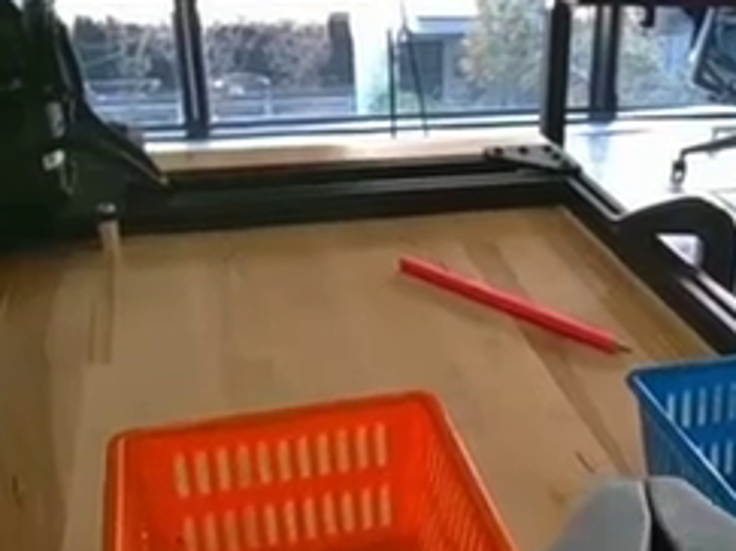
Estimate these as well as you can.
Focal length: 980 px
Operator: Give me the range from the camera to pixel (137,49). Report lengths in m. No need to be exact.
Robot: roughly 3.45 m
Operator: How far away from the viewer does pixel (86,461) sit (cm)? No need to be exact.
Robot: roughly 44 cm
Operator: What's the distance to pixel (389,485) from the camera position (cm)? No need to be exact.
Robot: roughly 37 cm
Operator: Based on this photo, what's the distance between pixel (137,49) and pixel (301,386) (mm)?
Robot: roughly 3128 mm
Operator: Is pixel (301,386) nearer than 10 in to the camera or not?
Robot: no
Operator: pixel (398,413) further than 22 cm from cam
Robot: yes
